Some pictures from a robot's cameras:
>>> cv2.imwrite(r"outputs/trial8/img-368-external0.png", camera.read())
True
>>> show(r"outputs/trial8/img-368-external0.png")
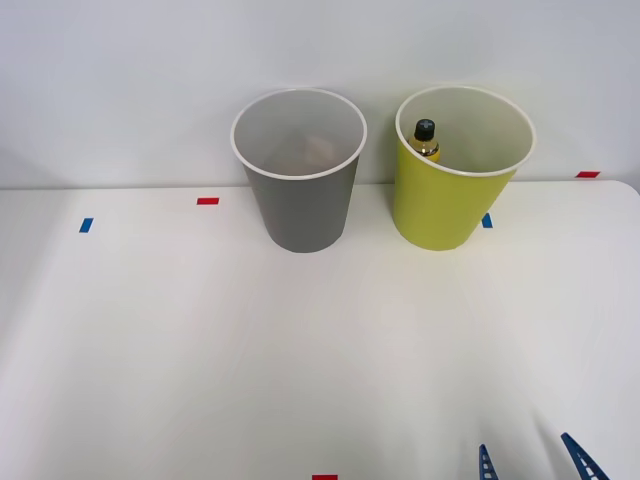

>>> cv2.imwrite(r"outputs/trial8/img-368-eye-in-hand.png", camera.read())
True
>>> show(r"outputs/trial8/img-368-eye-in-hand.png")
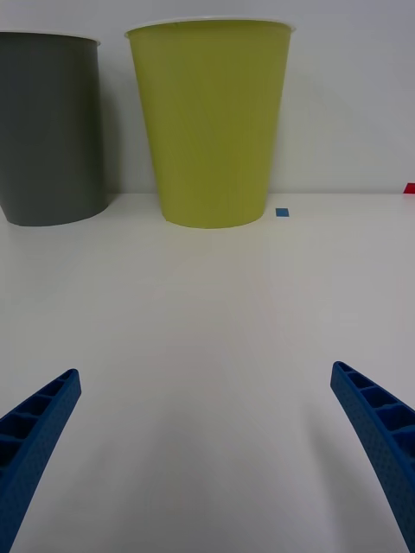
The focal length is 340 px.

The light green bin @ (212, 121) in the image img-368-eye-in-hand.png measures 6.7 inches across.
